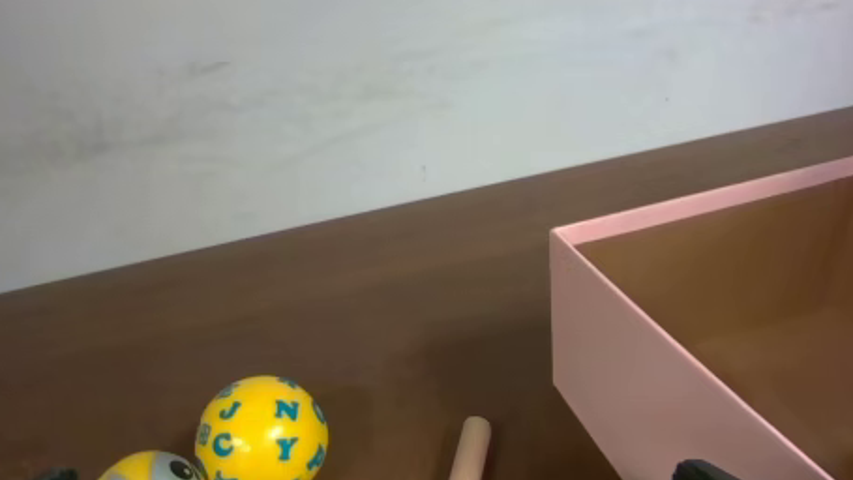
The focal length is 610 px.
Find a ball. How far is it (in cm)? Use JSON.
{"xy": [261, 430], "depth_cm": 28.1}
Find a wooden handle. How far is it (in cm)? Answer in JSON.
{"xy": [475, 437], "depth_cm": 31.3}
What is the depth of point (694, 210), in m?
0.319
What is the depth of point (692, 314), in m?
0.355
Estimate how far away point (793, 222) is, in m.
0.333
